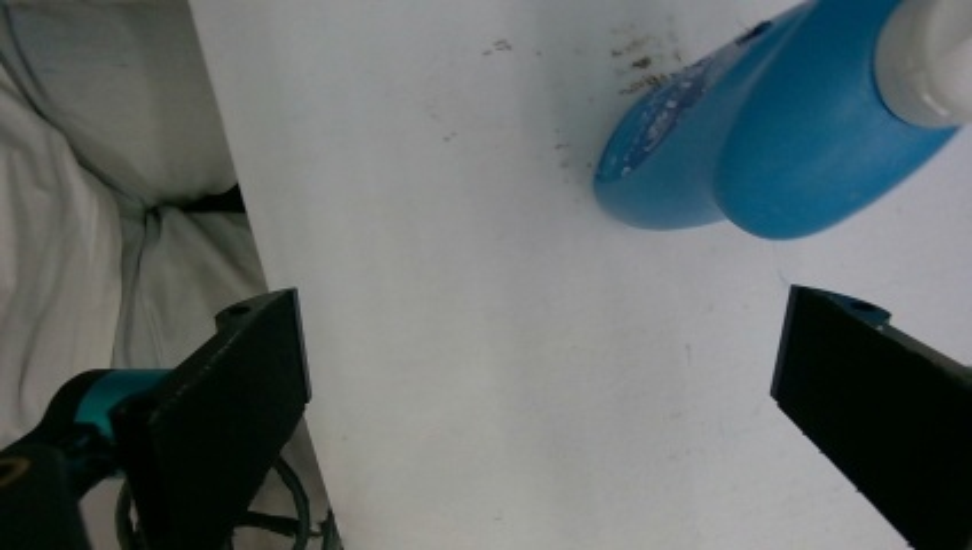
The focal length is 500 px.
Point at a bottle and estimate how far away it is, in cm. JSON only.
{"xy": [792, 127], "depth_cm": 12.9}
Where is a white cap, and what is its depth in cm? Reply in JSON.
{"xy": [922, 63], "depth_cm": 10.9}
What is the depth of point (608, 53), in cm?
28.1
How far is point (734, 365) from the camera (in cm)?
30.9
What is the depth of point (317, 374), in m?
0.296
